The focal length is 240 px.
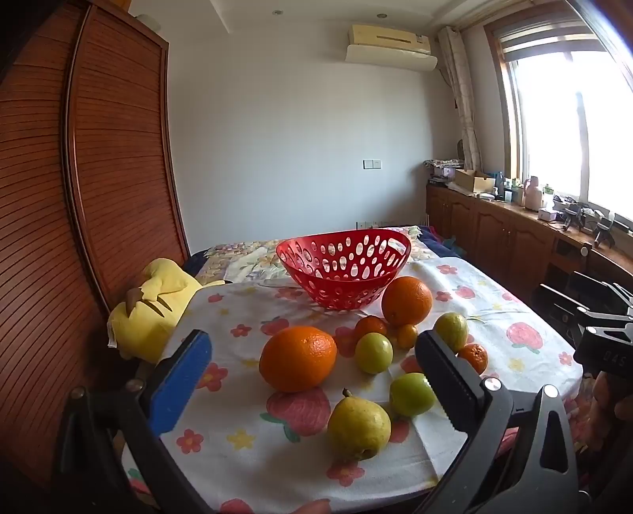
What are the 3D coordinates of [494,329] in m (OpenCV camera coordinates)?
(0.307, 0.115, 0.318)

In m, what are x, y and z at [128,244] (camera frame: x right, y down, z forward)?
(-0.740, -0.069, 0.764)

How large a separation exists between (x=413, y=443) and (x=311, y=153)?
218.4 centimetres

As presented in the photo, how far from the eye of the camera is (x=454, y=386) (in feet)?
0.22

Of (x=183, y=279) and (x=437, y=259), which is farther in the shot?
(x=183, y=279)

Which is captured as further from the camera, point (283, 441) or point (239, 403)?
point (239, 403)

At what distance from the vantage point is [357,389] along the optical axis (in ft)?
0.88

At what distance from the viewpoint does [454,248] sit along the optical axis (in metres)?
1.76

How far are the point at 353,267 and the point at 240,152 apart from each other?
6.224ft

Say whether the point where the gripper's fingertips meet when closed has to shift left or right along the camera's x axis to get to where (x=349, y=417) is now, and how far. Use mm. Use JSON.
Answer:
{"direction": "right", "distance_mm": 32}

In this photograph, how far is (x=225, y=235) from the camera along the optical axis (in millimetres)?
2293

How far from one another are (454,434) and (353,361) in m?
0.17

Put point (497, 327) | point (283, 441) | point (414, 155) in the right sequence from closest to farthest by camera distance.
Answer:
point (283, 441)
point (497, 327)
point (414, 155)

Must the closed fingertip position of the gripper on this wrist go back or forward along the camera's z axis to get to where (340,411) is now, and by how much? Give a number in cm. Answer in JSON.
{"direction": "forward", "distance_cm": 6.2}

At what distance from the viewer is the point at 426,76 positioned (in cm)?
170.8

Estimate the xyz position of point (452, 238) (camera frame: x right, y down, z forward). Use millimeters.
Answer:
(1211, -203, 1886)

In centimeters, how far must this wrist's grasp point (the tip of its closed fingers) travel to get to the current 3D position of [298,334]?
14.1

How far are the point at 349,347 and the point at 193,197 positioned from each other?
2268 mm

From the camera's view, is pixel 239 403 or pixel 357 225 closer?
pixel 239 403

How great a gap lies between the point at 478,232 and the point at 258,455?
191.4cm

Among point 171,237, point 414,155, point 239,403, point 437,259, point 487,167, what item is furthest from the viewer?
point 414,155

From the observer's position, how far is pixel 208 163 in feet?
6.49

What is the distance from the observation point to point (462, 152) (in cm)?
193.1

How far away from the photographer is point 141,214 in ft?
2.82

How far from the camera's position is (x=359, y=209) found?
2286 mm

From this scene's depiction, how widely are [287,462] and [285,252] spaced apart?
355 mm

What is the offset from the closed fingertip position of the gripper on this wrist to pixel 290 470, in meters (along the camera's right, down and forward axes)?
(-0.023, 0.172, 0.044)
